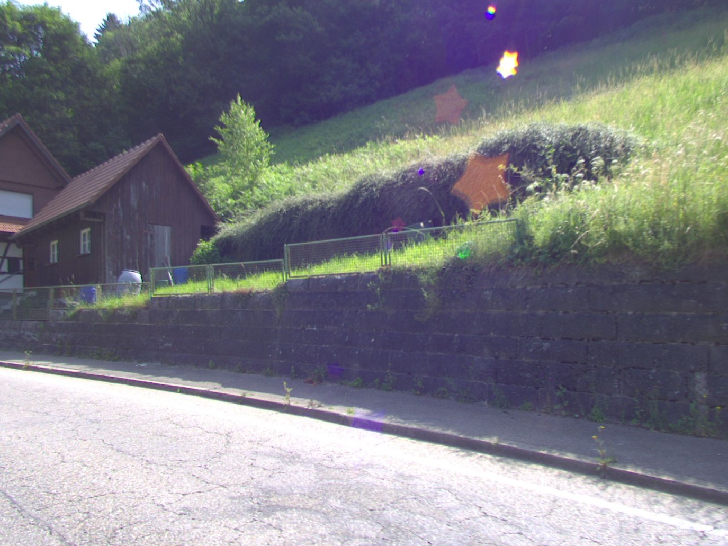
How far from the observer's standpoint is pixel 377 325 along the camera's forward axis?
811 cm

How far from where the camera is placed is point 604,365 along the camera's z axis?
19.3 ft

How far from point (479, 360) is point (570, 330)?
1277 millimetres

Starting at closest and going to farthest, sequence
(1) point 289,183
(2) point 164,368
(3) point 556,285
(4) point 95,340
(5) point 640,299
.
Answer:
(5) point 640,299, (3) point 556,285, (2) point 164,368, (4) point 95,340, (1) point 289,183

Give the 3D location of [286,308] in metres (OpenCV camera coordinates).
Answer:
(-1.40, 0.62, 9.49)

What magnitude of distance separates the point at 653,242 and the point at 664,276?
38cm

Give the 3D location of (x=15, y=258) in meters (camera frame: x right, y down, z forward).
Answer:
(-14.41, -0.58, 21.78)

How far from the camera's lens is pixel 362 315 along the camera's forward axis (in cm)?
838

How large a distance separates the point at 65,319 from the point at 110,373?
4088 millimetres

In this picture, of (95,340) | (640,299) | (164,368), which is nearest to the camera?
(640,299)

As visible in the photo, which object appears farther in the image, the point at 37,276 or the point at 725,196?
the point at 37,276

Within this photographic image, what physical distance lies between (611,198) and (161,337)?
29.7 feet

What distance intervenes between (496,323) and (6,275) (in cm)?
2187

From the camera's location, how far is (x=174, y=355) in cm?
1089

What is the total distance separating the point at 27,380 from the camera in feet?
33.5

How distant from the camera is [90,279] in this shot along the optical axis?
16.1 m

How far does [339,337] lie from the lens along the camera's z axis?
334 inches

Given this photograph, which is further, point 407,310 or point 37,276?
point 37,276

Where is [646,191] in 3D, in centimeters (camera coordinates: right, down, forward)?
(323, -90, 607)

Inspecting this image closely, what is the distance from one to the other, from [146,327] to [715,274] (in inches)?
416

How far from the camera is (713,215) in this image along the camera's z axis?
545cm

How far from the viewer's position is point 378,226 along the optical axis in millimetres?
13280

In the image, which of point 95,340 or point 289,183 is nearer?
point 95,340
